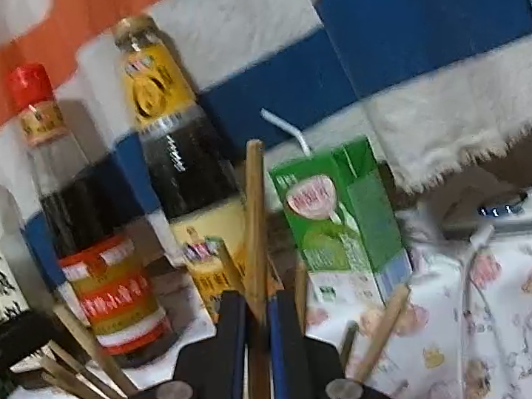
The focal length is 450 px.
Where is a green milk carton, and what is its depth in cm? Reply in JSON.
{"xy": [334, 202], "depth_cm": 28.1}
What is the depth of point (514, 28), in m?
0.237
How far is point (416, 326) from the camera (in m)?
0.277
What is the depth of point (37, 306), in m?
0.345
